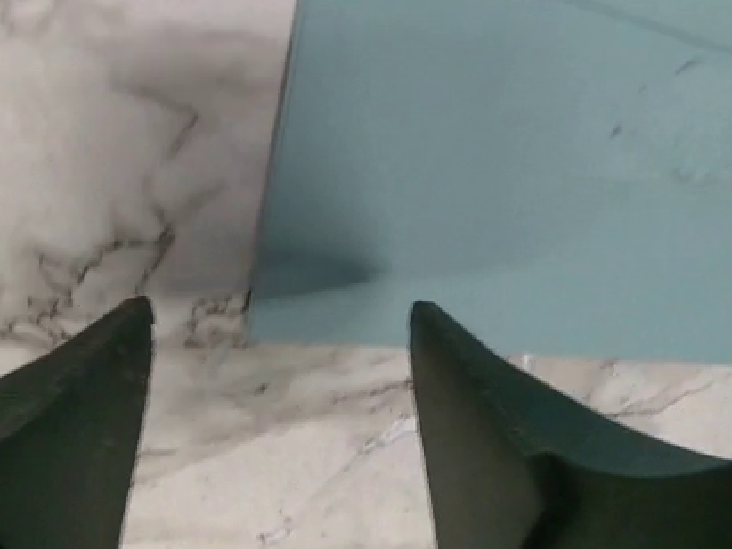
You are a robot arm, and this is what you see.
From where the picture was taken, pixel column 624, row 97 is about 0.16 metres away.
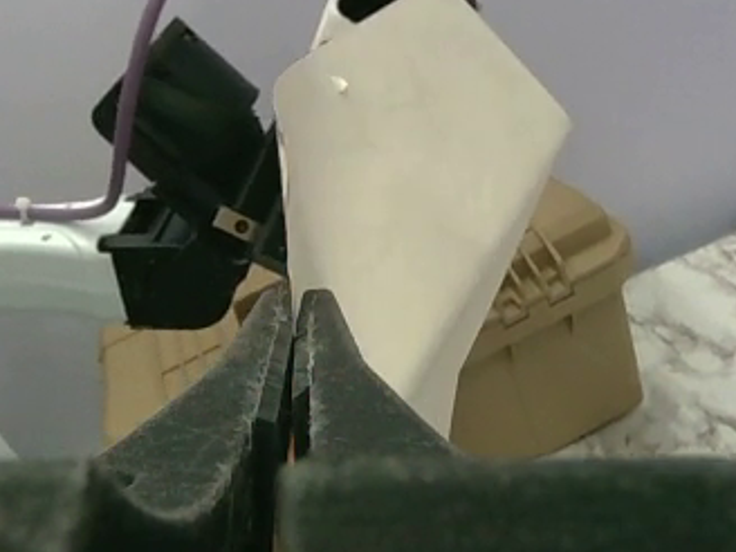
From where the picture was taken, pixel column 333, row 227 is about 0.18 metres away.
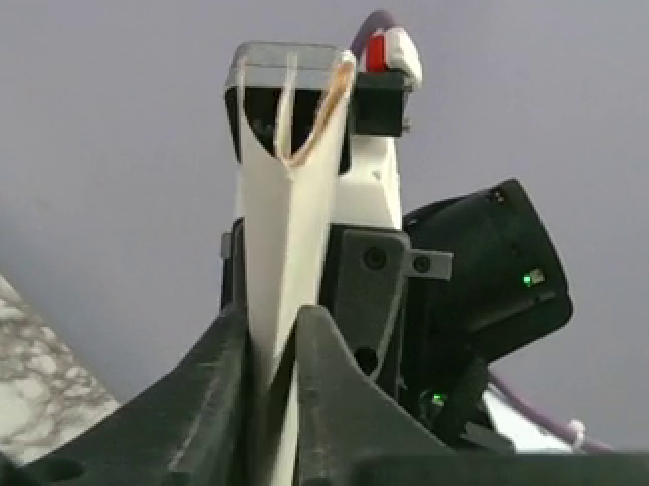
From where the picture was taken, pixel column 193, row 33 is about 0.78 metres away.
